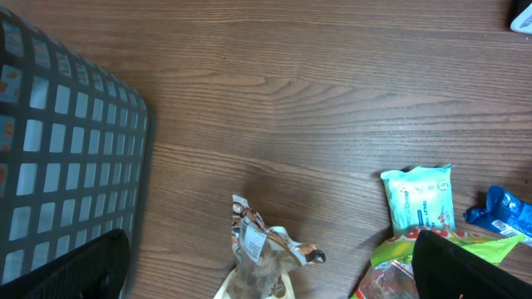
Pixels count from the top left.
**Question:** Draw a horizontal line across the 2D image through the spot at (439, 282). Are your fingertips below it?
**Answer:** no

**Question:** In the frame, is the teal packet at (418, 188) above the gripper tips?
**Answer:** yes

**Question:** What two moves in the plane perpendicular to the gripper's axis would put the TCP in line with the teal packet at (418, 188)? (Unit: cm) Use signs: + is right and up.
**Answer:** [18.3, -11.1]

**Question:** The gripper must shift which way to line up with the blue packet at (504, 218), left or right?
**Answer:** right

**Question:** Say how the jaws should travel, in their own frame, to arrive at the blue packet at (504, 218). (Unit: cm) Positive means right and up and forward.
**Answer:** [27.0, -13.1, 16.8]

